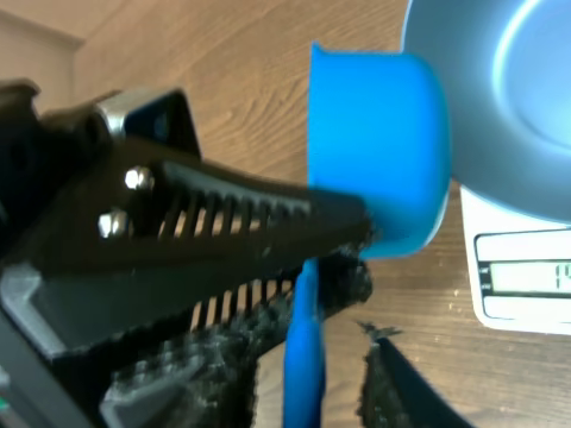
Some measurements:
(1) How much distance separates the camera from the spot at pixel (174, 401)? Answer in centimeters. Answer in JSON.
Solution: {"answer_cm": 6.3}
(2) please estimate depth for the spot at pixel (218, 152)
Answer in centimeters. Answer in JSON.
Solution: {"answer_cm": 46.2}
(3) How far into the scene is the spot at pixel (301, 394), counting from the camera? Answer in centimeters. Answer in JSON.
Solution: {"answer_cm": 7.4}
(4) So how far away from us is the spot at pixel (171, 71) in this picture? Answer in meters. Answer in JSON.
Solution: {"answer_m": 0.538}
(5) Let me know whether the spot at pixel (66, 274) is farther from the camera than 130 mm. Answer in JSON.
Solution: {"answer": false}
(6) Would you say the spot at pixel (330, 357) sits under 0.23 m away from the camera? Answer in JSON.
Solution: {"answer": false}
